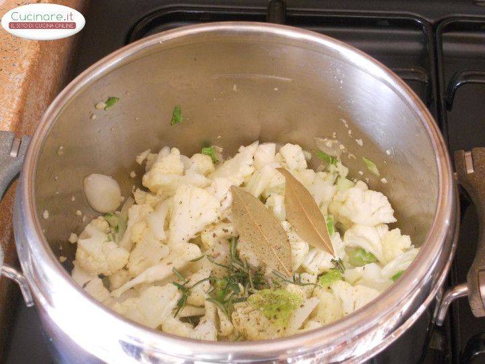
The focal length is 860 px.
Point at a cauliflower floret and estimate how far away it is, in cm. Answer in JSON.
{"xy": [163, 267], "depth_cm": 54.0}
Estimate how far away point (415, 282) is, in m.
0.437
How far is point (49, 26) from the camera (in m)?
0.605
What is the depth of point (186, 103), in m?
0.586
